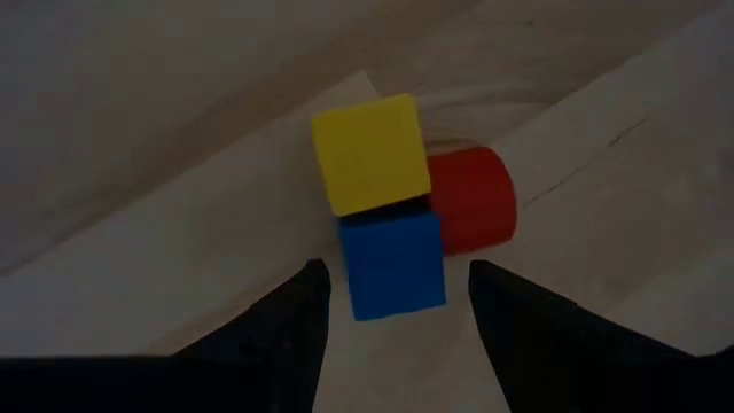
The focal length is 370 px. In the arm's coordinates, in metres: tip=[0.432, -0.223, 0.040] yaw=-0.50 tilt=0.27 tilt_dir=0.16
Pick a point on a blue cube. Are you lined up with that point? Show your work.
Blue cube: at (391, 264)
Where the gripper would land: (401, 272)
Error right in the image ≈ -0.003 m
Error up in the image ≈ 0.002 m
Image right, in the arm's axes = (cos(yaw), sin(yaw)) = (cos(-0.50), sin(-0.50)) = (0.878, -0.479)
Image up, in the arm's axes = (-sin(yaw), cos(yaw)) = (0.479, 0.878)
Move = error right · image right + error up · image up = -0.003 · (0.878, -0.479) + 0.002 · (0.479, 0.878) = (-0.002, 0.003) m
Target = tip + move = (0.432, -0.223) + (-0.002, 0.003) = (0.430, -0.220) m
Length of the move = √((-0.002)² + 0.003²) = 0.004 m
Lined up (within 0.02 m)? 0.004 < 0.02, so yes
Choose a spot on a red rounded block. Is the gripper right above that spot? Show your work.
Red rounded block: at (476, 201)
Where the gripper would land: (401, 272)
Error right in the image ≈ 0.028 m
Error up in the image ≈ 0.019 m
Image right, in the arm's axes = (cos(yaw), sin(yaw)) = (cos(-0.50), sin(-0.50)) = (0.878, -0.479)
Image up, in the arm's axes = (-sin(yaw), cos(yaw)) = (0.479, 0.878)
Move = error right · image right + error up · image up = 0.028 · (0.878, -0.479) + 0.019 · (0.479, 0.878) = (0.034, 0.003) m
Target = tip + move = (0.432, -0.223) + (0.034, 0.003) = (0.466, -0.220) m
Length of the move = √(0.034² + 0.003²) = 0.034 m
Lined up (within 0.02 m)? 0.034 ≥ 0.02, so no
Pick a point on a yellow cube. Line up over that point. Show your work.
Yellow cube: at (369, 154)
Where the gripper would land: (401, 272)
Error right in the image ≈ -0.010 m
Error up in the image ≈ 0.035 m
Image right, in the arm's axes = (cos(yaw), sin(yaw)) = (cos(-0.50), sin(-0.50)) = (0.878, -0.479)
Image up, in the arm's axes = (-sin(yaw), cos(yaw)) = (0.479, 0.878)
Move = error right · image right + error up · image up = -0.010 · (0.878, -0.479) + 0.035 · (0.479, 0.878) = (0.008, 0.036) m
Target = tip + move = (0.432, -0.223) + (0.008, 0.036) = (0.440, -0.187) m
Length of the move = √(0.008² + 0.036²) = 0.037 m
Already lined up (within 0.02 m)? 0.037 ≥ 0.02, so no
